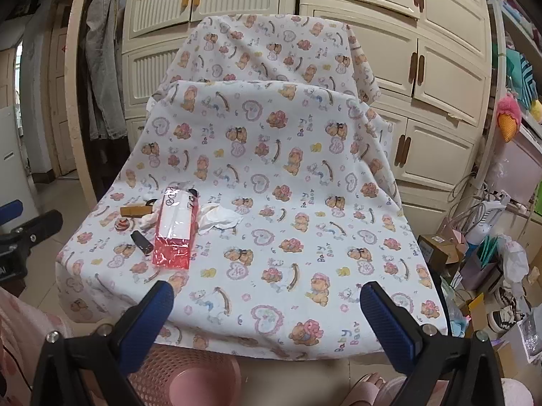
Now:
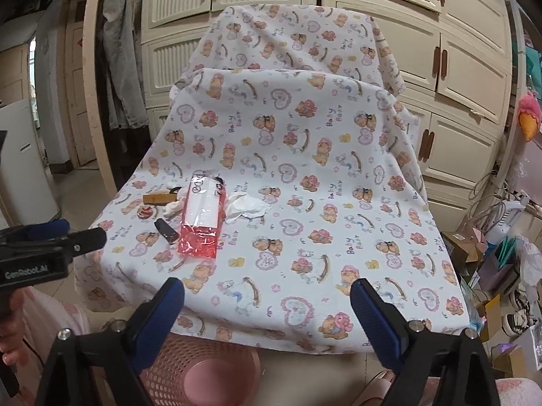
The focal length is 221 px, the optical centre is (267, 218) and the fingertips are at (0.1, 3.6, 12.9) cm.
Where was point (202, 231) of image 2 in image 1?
[176, 243]
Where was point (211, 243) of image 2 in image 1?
[184, 255]
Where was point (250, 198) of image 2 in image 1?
[223, 209]
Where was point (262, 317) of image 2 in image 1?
[233, 325]
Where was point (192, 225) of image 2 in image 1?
[166, 237]
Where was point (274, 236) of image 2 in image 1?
[245, 246]
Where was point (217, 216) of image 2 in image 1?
[190, 228]
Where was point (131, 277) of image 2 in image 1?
[109, 288]
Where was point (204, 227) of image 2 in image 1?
[177, 238]
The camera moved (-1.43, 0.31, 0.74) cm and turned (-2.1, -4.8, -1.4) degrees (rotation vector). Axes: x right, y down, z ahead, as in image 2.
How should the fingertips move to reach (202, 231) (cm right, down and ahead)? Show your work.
In image 1: (176, 243)
Lens distortion: small
Without the rotation = (176, 243) rotated by (2.1, 4.8, 1.4) degrees = (197, 232)
Parallax in x = 197 - 202 = -5 px, too small to triangulate
Depth ~ 26.3 cm
Right of the camera ~ -7.9 cm
Down from the camera ~ 1.6 cm
Offset = (right, down, depth) - fingertips = (-7.9, 1.6, 26.3) - (0.1, 3.6, 12.9) = (-8.0, -2.0, 13.4) cm
Is that point where the fingertips would close? no
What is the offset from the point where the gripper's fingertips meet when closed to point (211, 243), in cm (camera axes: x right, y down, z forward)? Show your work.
In image 1: (184, 255)
Lens distortion: small
Without the rotation = (184, 255) rotated by (2.1, 4.8, 1.4) degrees = (204, 244)
Parallax in x = 204 - 211 = -7 px, too small to triangulate
Depth ~ 26.0 cm
Right of the camera ~ -6.8 cm
Down from the camera ~ 3.0 cm
Offset = (right, down, depth) - fingertips = (-6.8, 3.0, 26.0) - (0.1, 3.6, 12.9) = (-6.9, -0.6, 13.1) cm
Is that point where the fingertips would close? no
